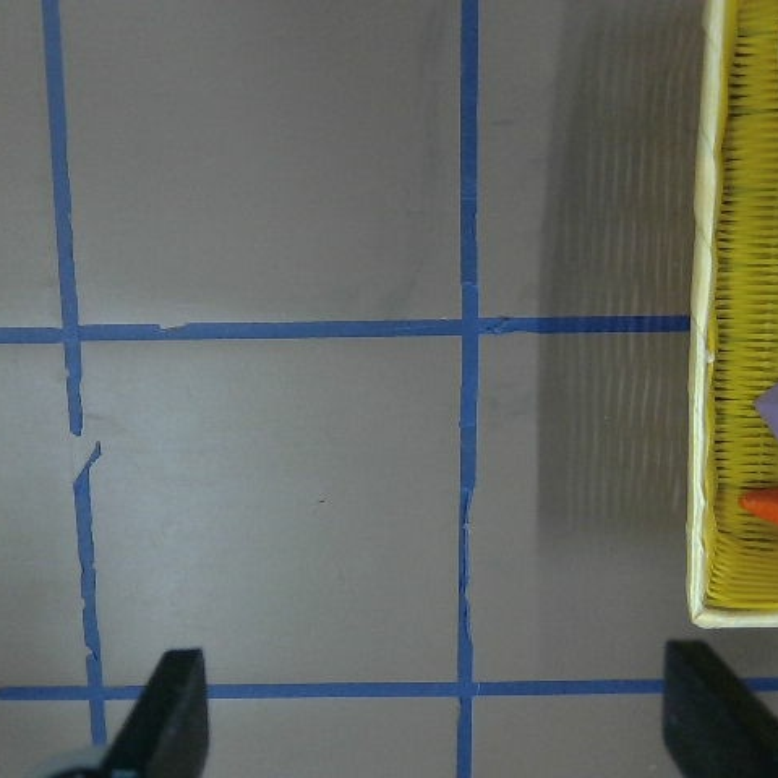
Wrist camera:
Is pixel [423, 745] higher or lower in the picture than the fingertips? Lower.
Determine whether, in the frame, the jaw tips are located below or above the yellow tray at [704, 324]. Below.
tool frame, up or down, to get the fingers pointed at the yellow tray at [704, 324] Up.
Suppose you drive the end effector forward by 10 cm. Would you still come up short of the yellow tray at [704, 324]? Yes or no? Yes.
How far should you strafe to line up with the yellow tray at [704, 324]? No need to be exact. Right: 15 cm.
